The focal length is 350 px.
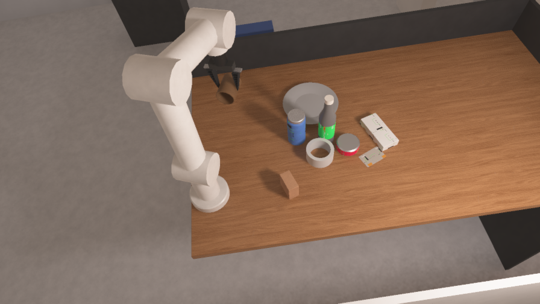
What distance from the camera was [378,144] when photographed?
129.2 centimetres

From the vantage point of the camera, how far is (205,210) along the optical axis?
46.86 inches

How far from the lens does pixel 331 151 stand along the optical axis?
1247 millimetres

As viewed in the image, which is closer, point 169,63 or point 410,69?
point 169,63

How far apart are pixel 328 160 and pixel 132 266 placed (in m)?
1.482

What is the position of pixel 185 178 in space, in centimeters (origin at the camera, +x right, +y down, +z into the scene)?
(-25.3, 7.9, 104.8)

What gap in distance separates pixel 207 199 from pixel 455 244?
1556 mm

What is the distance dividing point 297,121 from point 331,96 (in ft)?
0.476

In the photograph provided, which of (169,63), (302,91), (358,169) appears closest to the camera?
(169,63)

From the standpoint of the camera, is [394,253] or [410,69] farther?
[394,253]

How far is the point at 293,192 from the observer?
118.0cm

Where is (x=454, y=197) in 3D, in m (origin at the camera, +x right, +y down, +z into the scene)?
(0.616, 0.152, 1.164)

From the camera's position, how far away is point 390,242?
203.5cm

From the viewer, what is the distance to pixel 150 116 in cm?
273.7

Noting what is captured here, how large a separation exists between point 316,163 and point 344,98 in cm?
36.0

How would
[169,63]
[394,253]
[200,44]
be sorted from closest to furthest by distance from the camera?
[169,63] < [200,44] < [394,253]

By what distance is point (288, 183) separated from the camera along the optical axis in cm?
116.7

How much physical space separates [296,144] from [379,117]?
0.339 meters

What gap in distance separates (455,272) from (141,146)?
2.193m

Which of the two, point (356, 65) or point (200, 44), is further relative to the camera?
point (356, 65)

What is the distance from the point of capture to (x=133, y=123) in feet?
8.889

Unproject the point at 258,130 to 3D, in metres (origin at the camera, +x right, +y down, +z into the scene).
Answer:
(-0.044, -0.085, 1.387)

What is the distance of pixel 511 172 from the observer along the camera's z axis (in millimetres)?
1198
